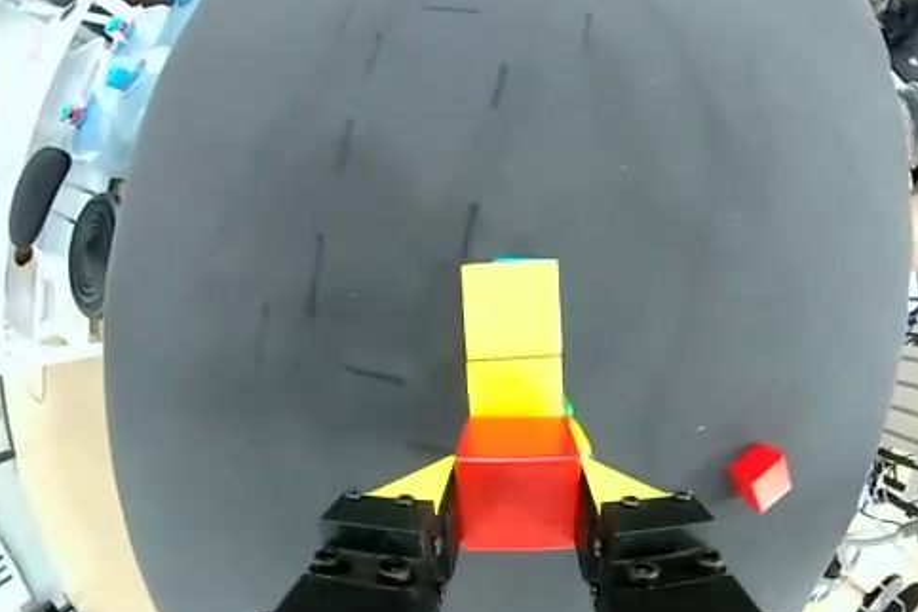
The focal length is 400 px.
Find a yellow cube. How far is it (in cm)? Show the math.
Position in the image: (508, 297)
Edges: (508, 260), (514, 357)
Size in pixels = √((514 - 508)² + (357 - 260)²) = 97 px
True size ≈ 3.0 cm
Distance from the camera = focal length × true size / size in pixels = 400 × 3.0 / 97 = 12.4 cm
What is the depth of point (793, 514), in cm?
23.0
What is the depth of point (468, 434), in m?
0.108
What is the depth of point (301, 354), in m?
0.209
